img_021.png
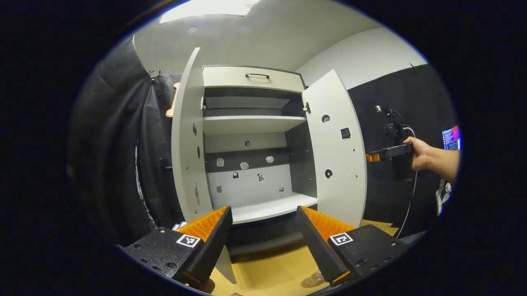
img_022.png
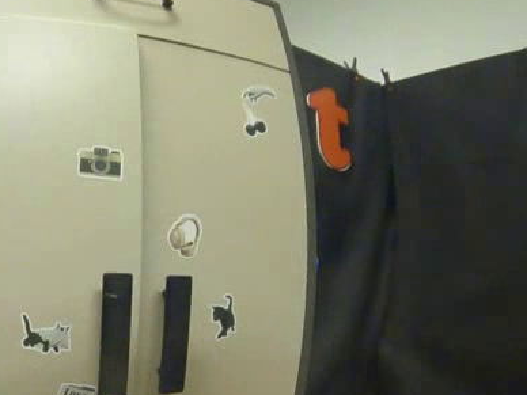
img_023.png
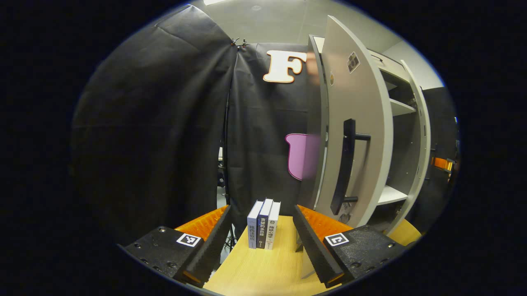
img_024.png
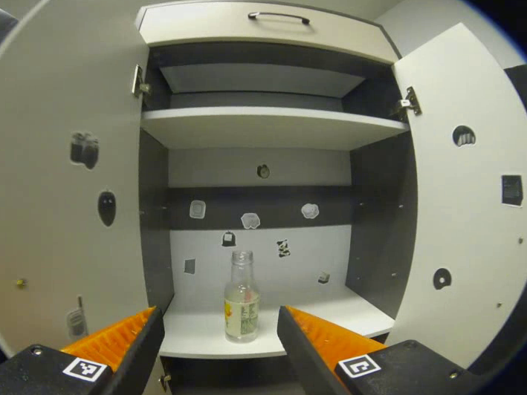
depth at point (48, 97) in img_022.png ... 0.412m
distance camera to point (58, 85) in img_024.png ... 0.108m
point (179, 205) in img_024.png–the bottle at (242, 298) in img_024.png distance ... 0.307m
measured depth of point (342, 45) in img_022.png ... 1.983m
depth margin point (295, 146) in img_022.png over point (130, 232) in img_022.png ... 0.160m
